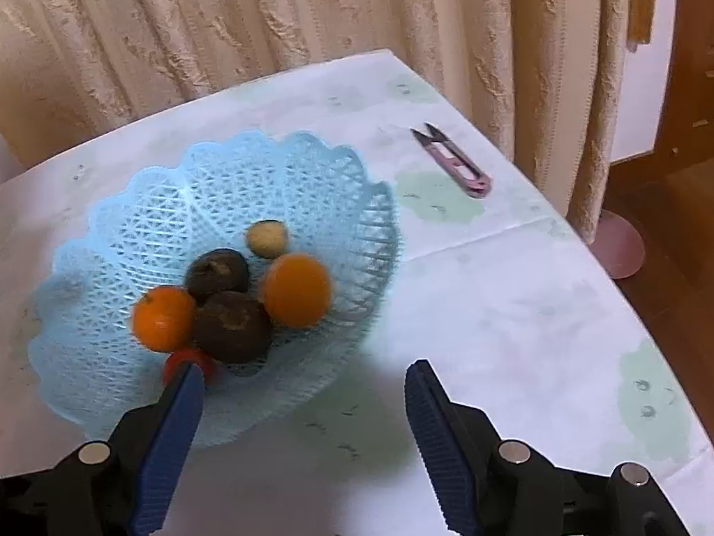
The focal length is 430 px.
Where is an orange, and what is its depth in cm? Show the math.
Position in the image: (295, 287)
Edges: (296, 253), (296, 327)
Apparent size = 327 - 253 = 74 px
True size: about 3.8 cm
Distance = focal length * true size / apparent size = 430 * 3.8 / 74 = 22.1 cm
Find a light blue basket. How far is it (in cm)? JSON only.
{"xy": [144, 237], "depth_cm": 28.8}
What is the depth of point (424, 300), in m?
0.227
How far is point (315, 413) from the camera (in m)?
0.198
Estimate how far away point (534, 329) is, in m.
0.196
